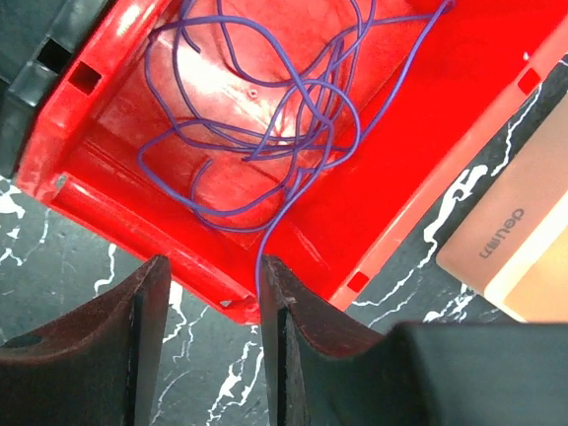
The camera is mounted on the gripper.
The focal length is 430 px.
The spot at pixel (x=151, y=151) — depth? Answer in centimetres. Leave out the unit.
19.3

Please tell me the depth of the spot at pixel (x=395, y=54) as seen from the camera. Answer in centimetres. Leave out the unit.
21.2

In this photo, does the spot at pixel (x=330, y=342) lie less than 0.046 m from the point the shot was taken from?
no

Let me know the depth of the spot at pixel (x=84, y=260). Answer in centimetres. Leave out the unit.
20.6

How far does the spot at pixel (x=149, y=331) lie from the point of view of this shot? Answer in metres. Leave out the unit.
0.105

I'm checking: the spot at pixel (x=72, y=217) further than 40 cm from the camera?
no

